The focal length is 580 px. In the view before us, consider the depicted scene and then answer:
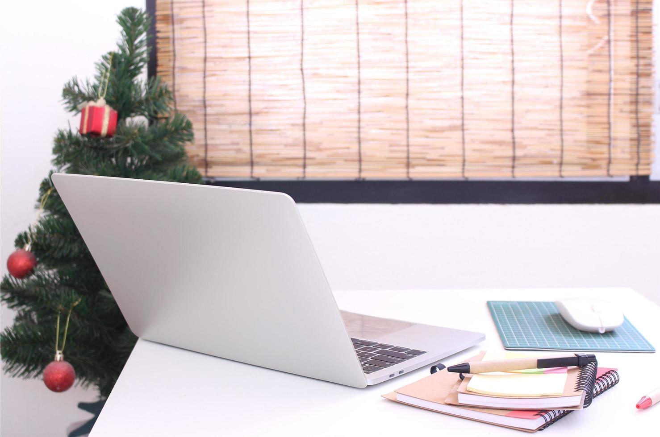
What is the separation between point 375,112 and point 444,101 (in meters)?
0.23

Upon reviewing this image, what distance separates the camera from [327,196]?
1980mm

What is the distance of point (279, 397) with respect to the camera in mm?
692

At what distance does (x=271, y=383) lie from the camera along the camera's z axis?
0.74m

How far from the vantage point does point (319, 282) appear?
0.63 m

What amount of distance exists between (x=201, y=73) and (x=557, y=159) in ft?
4.03

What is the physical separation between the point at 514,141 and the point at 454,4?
49 cm

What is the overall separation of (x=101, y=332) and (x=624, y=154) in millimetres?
1705

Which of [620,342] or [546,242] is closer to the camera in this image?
[620,342]

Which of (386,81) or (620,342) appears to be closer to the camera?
(620,342)

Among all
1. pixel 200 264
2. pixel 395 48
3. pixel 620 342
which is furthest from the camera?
pixel 395 48

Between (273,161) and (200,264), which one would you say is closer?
(200,264)

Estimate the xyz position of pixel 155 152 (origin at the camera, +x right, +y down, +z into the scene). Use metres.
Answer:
(-0.47, -0.18, 1.56)

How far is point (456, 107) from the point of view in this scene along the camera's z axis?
6.38ft

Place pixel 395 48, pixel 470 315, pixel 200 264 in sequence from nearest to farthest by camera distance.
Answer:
1. pixel 200 264
2. pixel 470 315
3. pixel 395 48

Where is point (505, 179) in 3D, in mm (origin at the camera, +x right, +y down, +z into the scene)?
(591, -130, 1972)

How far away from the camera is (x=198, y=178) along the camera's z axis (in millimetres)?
1638

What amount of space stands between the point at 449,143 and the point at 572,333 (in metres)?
1.11

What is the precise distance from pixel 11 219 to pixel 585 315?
1788mm

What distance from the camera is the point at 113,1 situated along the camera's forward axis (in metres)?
1.92

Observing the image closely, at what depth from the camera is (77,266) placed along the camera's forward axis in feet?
4.88

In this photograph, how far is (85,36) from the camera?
1.92 meters

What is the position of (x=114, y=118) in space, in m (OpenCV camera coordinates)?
(-0.55, -0.25, 1.49)
